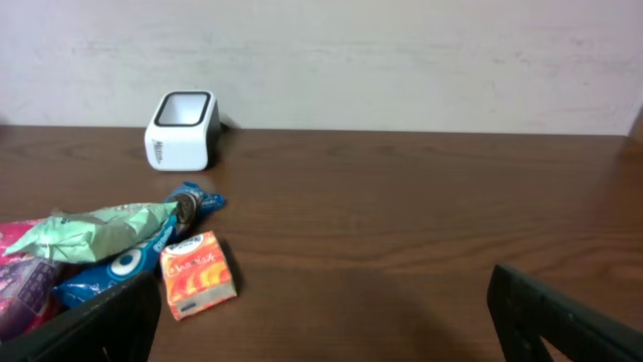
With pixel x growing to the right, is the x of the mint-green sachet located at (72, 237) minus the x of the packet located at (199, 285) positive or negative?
negative

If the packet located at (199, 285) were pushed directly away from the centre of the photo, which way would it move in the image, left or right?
left

